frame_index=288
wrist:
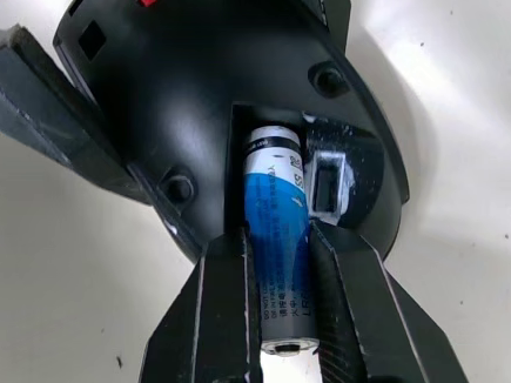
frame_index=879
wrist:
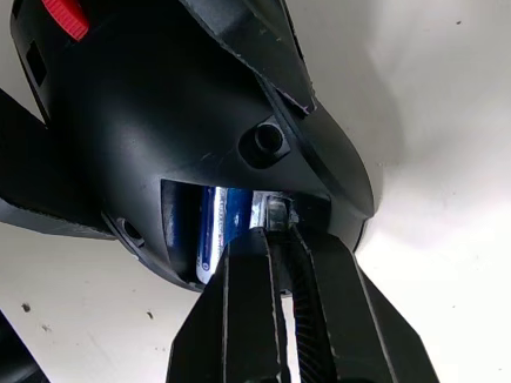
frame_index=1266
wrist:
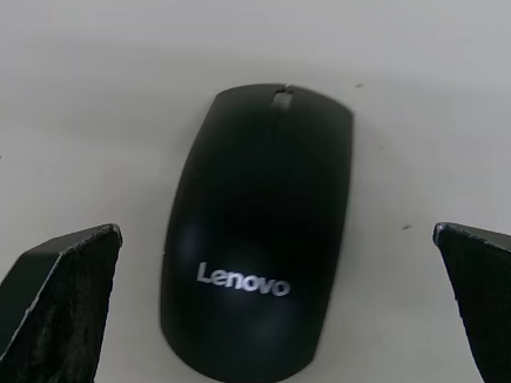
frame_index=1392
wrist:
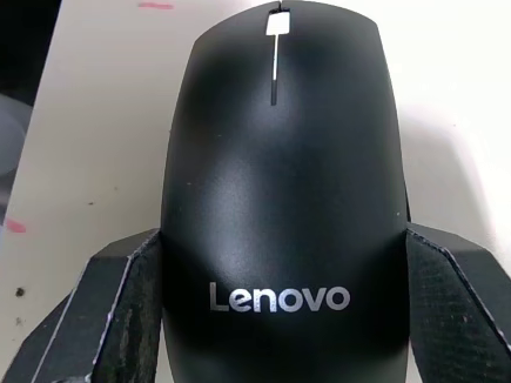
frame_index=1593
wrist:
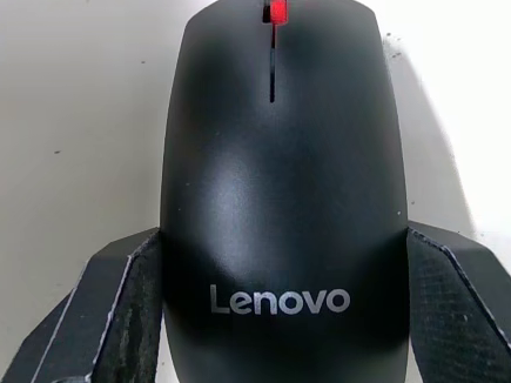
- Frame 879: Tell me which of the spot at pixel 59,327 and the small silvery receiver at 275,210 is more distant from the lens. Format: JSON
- {"answer": "spot at pixel 59,327"}
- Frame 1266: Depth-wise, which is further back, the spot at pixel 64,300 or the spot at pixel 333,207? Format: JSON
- {"answer": "spot at pixel 333,207"}
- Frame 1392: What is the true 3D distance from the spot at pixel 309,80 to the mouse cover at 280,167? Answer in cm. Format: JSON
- {"answer_cm": 2.3}
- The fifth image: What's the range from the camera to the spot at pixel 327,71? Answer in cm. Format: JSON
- {"answer_cm": 10.2}
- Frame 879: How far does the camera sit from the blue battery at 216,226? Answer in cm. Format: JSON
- {"answer_cm": 10.3}
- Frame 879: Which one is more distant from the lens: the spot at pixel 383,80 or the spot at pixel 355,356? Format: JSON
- {"answer": "spot at pixel 383,80"}
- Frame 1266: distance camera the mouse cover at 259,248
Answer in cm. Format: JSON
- {"answer_cm": 13.1}
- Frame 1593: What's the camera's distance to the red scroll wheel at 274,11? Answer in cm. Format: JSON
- {"answer_cm": 11.1}
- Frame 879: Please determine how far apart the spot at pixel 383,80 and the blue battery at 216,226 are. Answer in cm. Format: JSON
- {"answer_cm": 4.9}
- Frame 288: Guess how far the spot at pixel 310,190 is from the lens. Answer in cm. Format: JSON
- {"answer_cm": 10.2}
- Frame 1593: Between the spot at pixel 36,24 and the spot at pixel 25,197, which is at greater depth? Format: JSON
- {"answer": "spot at pixel 36,24"}
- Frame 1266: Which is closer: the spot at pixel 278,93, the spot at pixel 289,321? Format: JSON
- {"answer": "spot at pixel 289,321"}
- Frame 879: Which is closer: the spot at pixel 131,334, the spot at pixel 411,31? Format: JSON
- {"answer": "spot at pixel 411,31"}
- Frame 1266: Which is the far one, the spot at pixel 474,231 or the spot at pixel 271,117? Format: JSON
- {"answer": "spot at pixel 271,117"}
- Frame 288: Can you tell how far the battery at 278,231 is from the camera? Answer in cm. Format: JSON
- {"answer_cm": 9.6}
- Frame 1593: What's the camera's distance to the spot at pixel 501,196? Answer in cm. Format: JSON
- {"answer_cm": 12.2}
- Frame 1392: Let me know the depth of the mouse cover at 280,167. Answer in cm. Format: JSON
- {"answer_cm": 9.1}
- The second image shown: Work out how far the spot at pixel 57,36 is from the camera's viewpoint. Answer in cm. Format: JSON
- {"answer_cm": 9.4}
